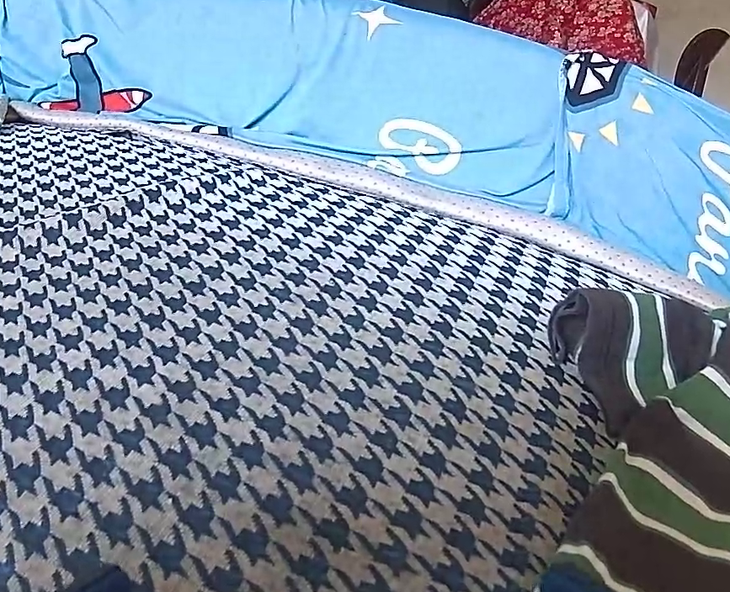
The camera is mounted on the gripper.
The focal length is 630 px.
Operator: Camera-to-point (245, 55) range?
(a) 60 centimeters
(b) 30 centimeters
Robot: (a)
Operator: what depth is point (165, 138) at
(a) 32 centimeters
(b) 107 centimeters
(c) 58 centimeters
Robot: (c)
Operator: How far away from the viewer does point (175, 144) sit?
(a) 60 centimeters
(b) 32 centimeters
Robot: (a)
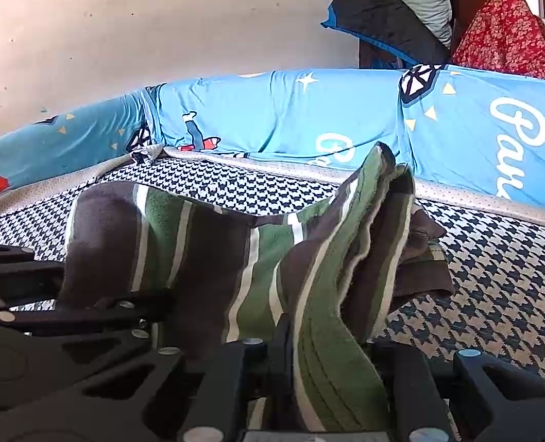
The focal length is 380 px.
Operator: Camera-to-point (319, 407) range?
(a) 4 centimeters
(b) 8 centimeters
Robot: (b)
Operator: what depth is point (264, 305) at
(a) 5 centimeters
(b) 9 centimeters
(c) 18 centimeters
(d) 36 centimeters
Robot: (c)
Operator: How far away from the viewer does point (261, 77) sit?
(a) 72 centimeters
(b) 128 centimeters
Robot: (a)
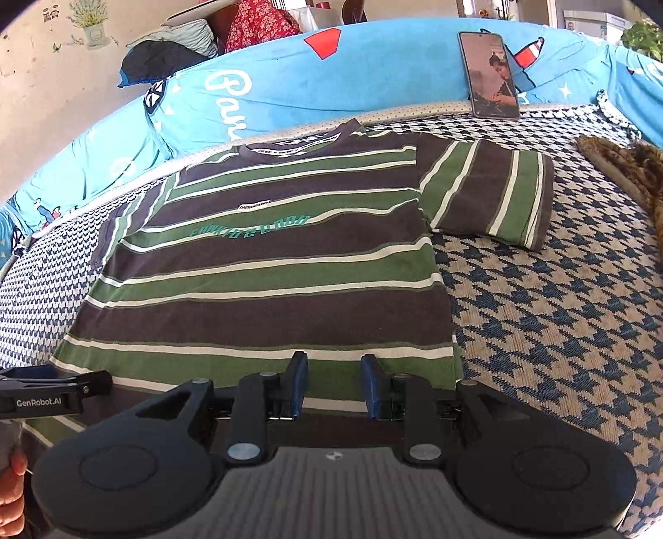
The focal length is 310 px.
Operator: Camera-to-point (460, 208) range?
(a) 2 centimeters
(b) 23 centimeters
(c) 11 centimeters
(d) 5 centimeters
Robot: (b)
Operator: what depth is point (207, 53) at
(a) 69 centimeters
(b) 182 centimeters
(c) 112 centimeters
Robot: (c)
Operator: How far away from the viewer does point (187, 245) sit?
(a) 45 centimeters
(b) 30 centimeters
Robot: (b)
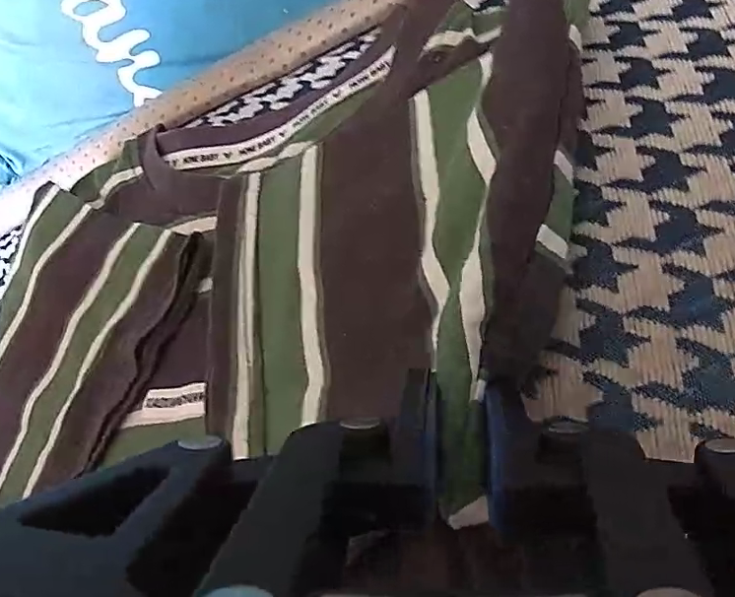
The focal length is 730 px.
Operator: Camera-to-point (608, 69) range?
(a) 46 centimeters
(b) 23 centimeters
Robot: (b)
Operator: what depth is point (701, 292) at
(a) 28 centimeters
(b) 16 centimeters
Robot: (b)
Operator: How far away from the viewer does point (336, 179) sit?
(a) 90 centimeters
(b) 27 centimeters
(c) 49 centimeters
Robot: (b)
